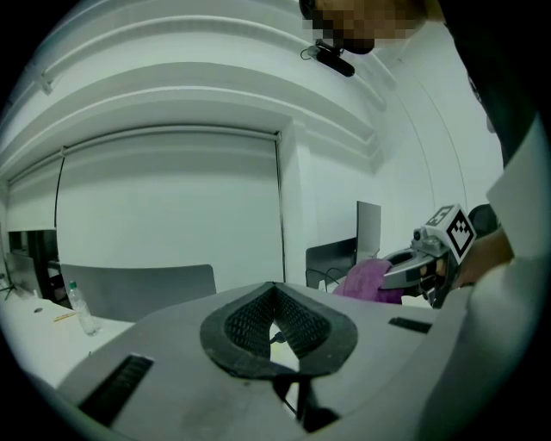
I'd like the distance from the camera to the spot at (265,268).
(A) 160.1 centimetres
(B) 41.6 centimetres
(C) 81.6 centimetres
C
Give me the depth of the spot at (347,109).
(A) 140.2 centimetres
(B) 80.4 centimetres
B
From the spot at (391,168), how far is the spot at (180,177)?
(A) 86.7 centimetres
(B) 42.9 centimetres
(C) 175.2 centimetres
C
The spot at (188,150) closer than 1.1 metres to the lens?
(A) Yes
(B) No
A
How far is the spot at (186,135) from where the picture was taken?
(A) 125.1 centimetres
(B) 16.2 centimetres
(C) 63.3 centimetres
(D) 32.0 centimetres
C
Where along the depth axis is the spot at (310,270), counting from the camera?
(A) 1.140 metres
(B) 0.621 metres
B
